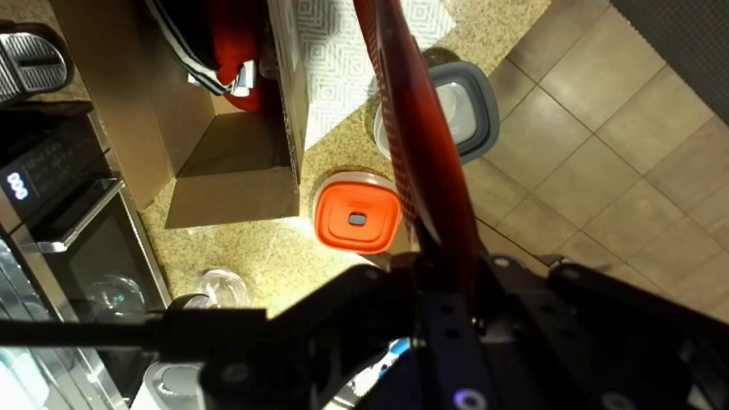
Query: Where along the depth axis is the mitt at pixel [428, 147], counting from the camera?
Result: about 140 millimeters
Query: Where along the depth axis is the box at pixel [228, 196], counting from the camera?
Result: about 521 millimeters
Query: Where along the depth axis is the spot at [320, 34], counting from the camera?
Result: about 685 millimeters
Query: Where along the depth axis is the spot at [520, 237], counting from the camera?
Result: about 1949 millimeters
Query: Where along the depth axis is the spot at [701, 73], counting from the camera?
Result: about 1542 millimeters
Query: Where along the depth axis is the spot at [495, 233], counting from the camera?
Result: about 1916 millimeters
